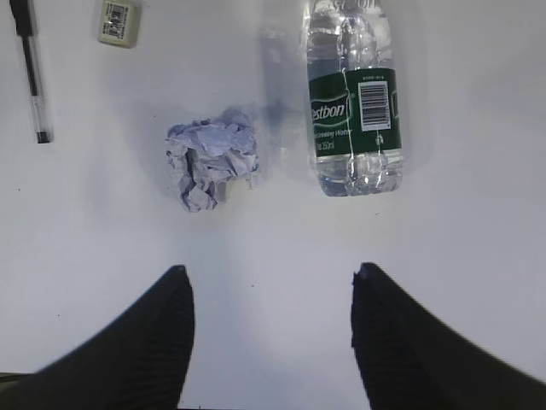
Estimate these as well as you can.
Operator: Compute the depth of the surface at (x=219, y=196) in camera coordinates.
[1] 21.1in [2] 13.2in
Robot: 2
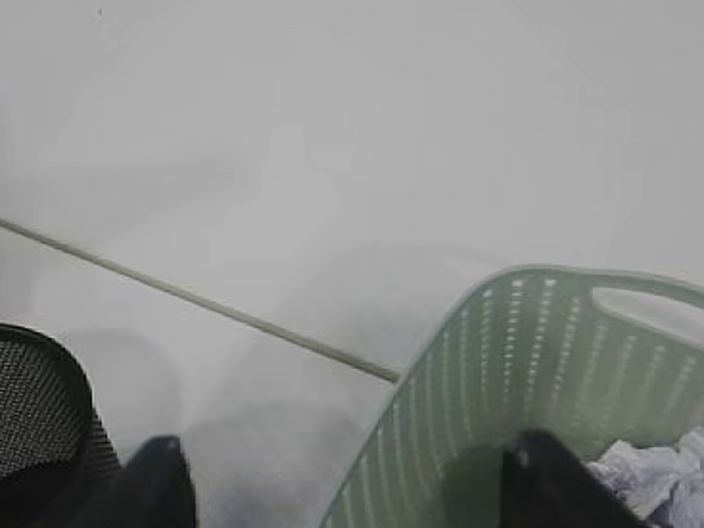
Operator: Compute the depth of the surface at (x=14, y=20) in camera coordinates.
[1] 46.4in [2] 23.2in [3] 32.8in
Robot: 2
